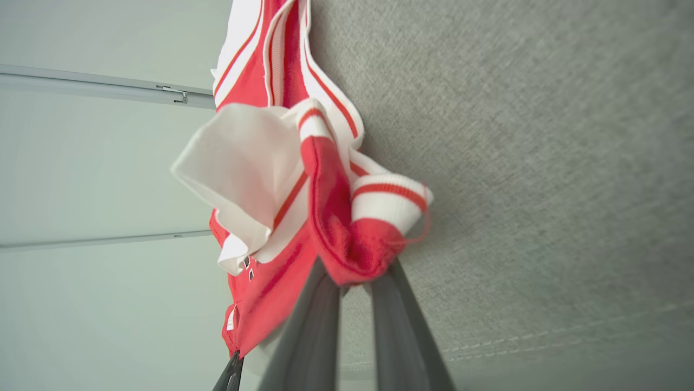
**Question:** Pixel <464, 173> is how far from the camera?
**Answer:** It's about 8.6 cm away.

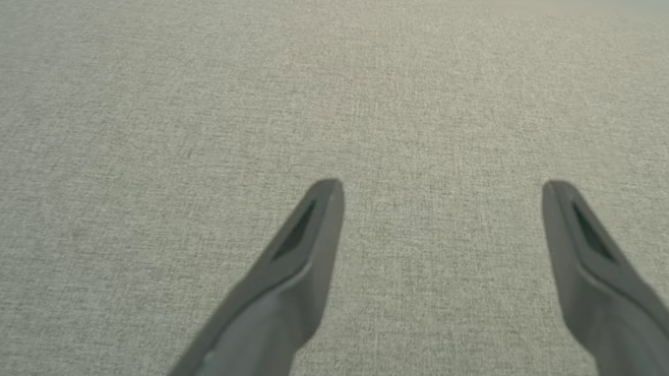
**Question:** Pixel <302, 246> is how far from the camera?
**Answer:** It's about 8.7 cm away.

